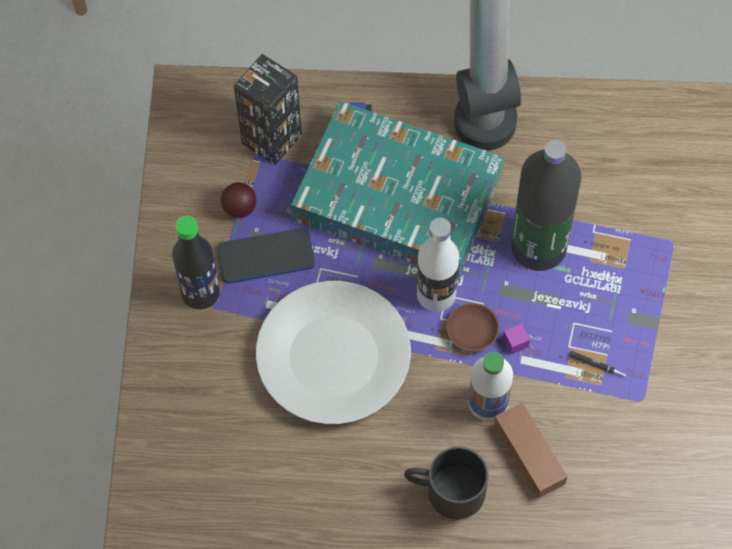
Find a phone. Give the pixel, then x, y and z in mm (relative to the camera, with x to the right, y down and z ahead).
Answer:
(265, 255), at (-156, -29, 2908)

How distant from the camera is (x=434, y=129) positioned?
3011mm

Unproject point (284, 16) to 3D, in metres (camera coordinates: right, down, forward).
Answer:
(-0.183, -0.576, 4.167)

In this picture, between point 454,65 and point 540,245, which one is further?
point 454,65

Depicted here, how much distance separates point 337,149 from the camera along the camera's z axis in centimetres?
293.3

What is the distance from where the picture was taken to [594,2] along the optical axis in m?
4.175

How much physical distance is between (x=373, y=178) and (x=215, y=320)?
0.330 m

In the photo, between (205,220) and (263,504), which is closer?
(263,504)

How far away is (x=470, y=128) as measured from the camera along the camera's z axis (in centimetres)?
297.1

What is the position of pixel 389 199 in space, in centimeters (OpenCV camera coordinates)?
(3.6, -11.5, 289.4)

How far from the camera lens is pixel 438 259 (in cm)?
272.9

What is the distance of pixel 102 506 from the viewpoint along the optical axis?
12.100 feet

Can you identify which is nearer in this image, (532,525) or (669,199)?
(532,525)

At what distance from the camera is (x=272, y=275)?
2900mm

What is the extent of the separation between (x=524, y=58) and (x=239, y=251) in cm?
139.3

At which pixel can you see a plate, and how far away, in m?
(333, 352), 2.843 m

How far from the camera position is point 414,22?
415.7 cm

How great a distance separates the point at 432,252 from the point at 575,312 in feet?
0.933

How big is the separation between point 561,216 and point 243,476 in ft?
1.985
